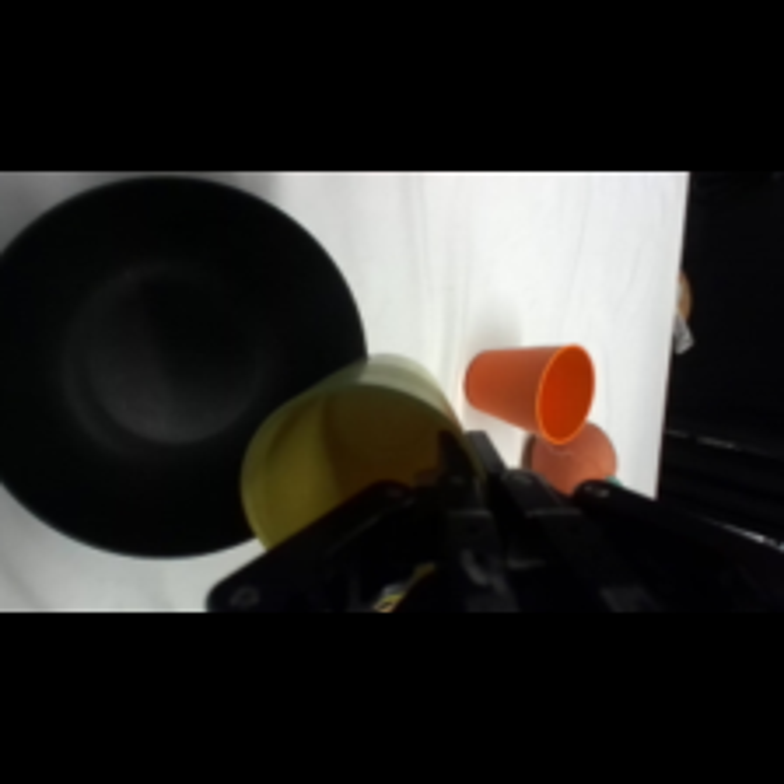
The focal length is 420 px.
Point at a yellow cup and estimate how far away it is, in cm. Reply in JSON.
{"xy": [376, 421], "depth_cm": 20.5}
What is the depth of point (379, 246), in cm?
31.9
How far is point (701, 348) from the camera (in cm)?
121.3
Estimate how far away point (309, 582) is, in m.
0.08
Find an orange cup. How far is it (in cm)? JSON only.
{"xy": [526, 400], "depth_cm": 34.0}
